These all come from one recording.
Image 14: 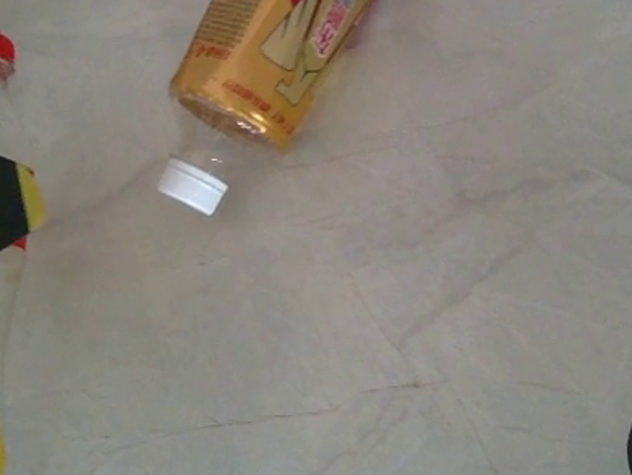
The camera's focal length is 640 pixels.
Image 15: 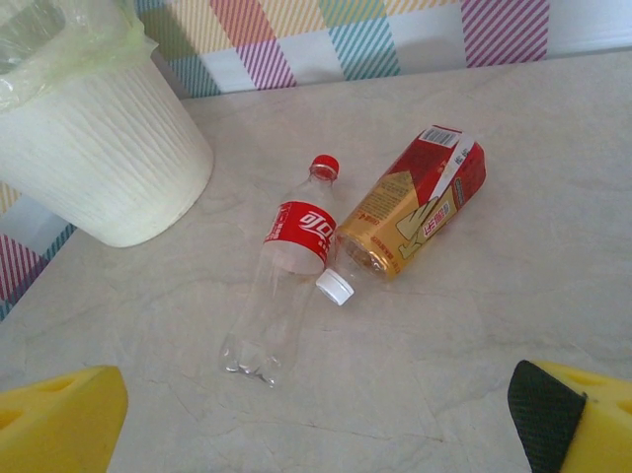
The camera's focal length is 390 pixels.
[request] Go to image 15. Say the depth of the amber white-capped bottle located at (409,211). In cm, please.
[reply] 32
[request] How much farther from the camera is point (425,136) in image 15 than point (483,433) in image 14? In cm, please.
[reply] 10
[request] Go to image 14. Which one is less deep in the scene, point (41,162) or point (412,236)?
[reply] point (412,236)
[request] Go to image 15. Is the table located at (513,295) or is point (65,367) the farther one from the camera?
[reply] point (65,367)
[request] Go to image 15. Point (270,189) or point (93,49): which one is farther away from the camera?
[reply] point (270,189)
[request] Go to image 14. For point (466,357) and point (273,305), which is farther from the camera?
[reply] point (273,305)
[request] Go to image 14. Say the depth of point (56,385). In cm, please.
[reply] 35
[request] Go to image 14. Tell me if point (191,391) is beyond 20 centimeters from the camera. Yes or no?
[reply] yes
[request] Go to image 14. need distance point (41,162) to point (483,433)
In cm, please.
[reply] 32
